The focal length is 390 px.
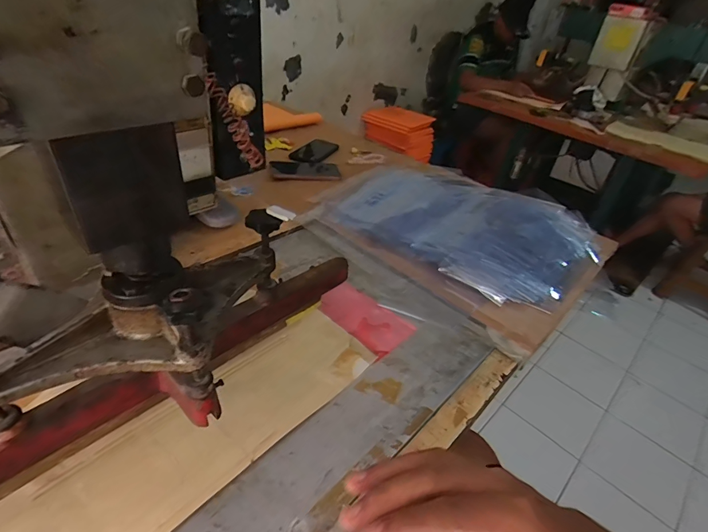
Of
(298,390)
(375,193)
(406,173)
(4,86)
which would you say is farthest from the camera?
(406,173)

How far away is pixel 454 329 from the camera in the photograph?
0.57 metres

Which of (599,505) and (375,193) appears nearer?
(375,193)

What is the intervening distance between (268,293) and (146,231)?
0.593 ft

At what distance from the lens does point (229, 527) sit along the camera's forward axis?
0.34m

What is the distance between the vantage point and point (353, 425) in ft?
1.42

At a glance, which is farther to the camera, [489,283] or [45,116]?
[489,283]

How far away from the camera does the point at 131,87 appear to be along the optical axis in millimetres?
219

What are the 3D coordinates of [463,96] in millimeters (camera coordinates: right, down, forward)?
(719, -1110, 2555)

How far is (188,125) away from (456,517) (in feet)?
1.83

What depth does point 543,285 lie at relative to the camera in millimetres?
653

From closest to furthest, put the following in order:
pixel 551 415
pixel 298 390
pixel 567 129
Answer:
1. pixel 298 390
2. pixel 551 415
3. pixel 567 129

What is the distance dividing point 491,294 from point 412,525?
1.501 ft

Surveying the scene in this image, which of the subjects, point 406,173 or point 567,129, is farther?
point 567,129

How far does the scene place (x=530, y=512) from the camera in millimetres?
226

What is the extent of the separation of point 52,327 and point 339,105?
2206 mm

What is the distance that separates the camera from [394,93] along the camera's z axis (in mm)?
2511

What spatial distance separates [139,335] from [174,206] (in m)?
0.11

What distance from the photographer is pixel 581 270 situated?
74.3cm

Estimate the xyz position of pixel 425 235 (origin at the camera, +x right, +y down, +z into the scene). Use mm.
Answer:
(131, -55, 713)

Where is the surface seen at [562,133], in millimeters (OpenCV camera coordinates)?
(1162, -738, 2168)

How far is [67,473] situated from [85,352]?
14.9cm

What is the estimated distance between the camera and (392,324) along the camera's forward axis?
1.835 ft
